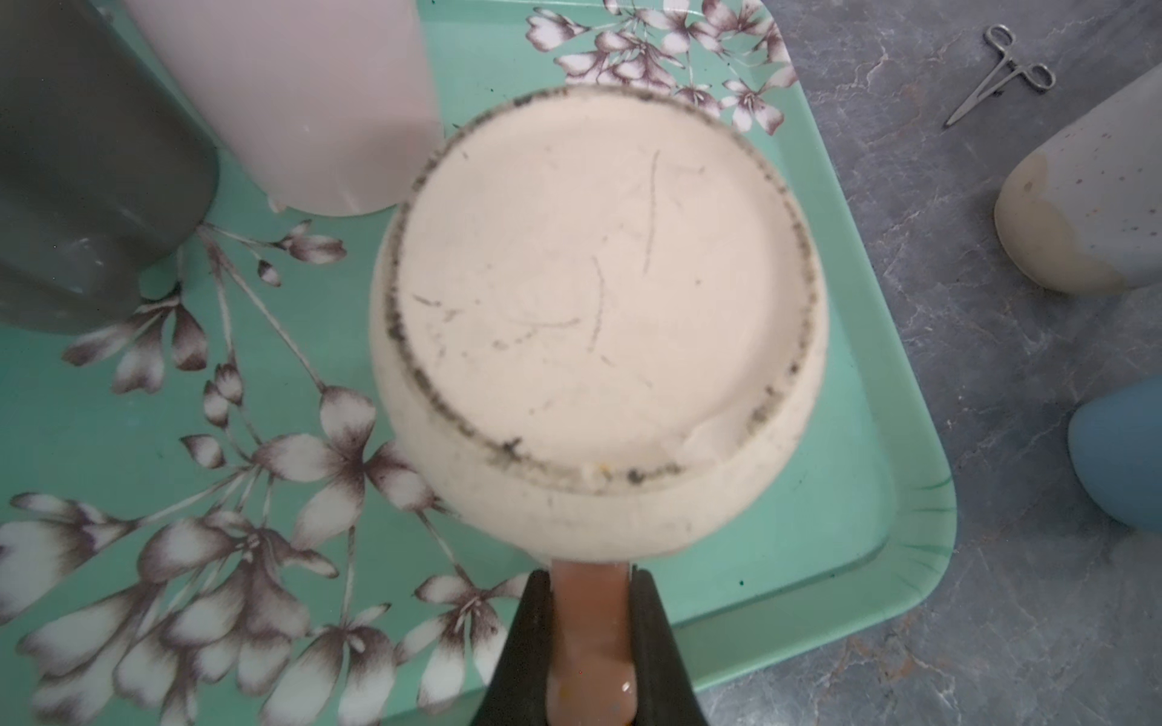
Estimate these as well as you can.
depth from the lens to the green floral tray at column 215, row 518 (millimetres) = 127
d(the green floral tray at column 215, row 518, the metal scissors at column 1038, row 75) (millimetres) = 533
